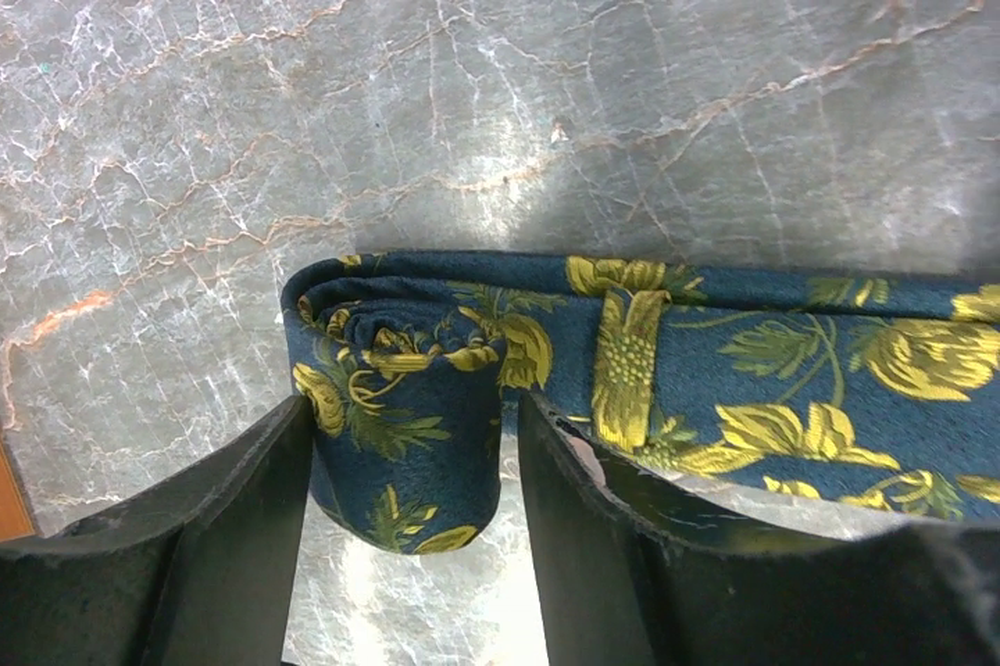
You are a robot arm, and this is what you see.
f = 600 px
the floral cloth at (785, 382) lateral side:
right
